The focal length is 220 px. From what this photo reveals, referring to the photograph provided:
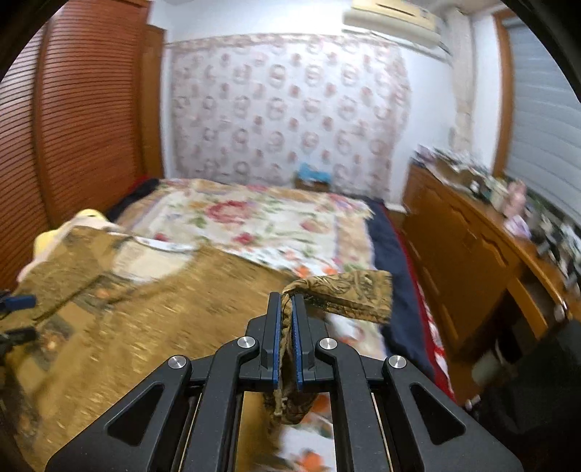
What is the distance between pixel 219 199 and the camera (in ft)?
4.156

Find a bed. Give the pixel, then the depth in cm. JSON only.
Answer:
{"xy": [275, 225], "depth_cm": 103.9}

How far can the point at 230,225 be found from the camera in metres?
1.013

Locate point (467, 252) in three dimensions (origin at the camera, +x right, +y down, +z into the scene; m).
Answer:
(1.007, 0.064, 0.924)

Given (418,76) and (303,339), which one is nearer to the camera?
(303,339)

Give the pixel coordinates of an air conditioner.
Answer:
[395,21]

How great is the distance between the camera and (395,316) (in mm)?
591

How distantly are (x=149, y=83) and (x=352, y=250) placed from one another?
2.182 meters

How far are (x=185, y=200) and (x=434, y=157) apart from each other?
179.3cm

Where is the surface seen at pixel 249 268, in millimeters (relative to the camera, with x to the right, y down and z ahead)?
(-54, 42, 341)

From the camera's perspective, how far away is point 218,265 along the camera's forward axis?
0.337 m

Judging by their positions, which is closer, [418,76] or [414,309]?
[414,309]

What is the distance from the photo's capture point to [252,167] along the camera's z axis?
2.032 m

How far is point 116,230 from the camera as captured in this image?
418 mm

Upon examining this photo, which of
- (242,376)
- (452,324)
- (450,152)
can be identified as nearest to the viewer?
(242,376)

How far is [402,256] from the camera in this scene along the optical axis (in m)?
0.861

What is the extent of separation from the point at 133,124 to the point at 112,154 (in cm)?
24.4

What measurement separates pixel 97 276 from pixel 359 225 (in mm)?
1077

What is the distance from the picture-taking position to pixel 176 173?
7.057ft

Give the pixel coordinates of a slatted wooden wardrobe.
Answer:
(84, 108)
